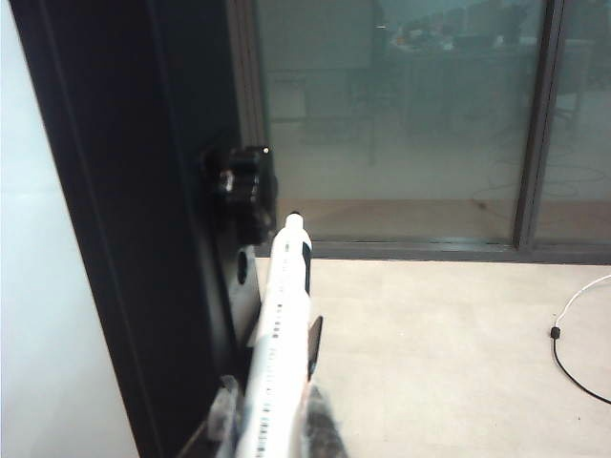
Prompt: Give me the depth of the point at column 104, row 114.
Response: 79 millimetres

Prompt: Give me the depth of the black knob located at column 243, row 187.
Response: 92 millimetres

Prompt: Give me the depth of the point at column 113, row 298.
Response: 99 millimetres

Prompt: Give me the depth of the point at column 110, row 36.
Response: 74 millimetres

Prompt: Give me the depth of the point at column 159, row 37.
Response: 73 millimetres

